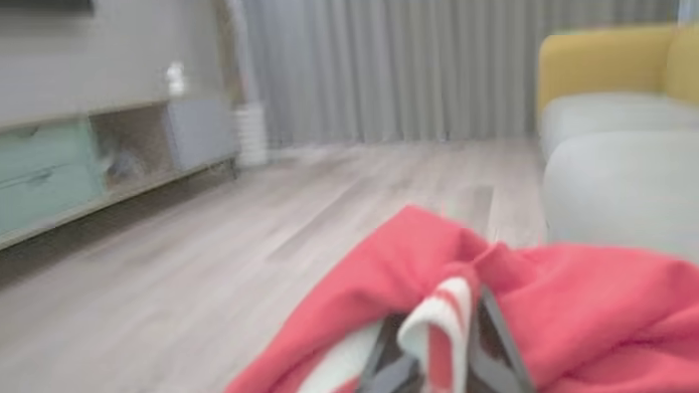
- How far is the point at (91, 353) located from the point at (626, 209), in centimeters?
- Around 123.1 cm
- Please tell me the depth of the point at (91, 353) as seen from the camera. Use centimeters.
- Around 125.0 cm
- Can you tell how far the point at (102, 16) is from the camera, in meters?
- Around 2.612 m
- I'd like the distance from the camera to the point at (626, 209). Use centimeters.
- Around 75.7 cm
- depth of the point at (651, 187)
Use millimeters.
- Around 794 mm
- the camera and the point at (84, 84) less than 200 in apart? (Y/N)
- Y
